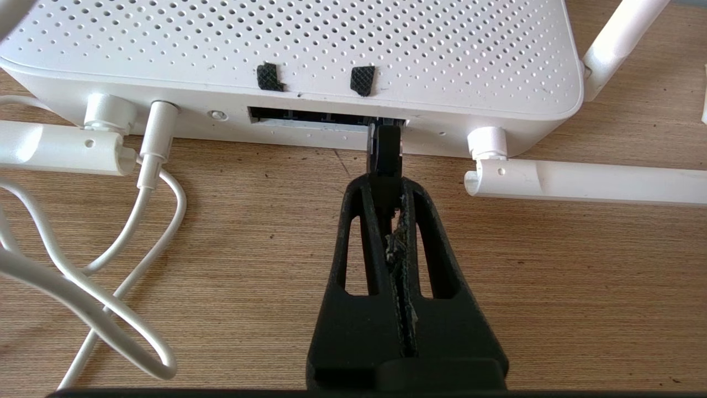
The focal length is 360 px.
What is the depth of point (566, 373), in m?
0.143
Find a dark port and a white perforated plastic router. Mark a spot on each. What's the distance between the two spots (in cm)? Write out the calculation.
Dark port: pixel (258, 112), depth ≈ 14.1 cm
White perforated plastic router: pixel (475, 59), depth ≈ 14.1 cm
Offset in the image plane ≈ 8.8 cm
Depth offset = 14.1 - 14.1 = 0.0 cm
Straight-line distance = √(offset in the image plane² + depth offset²) = √(8.8² + 0.0²) = 8.8 cm
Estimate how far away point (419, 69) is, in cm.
13.5
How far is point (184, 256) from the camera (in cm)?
13.8
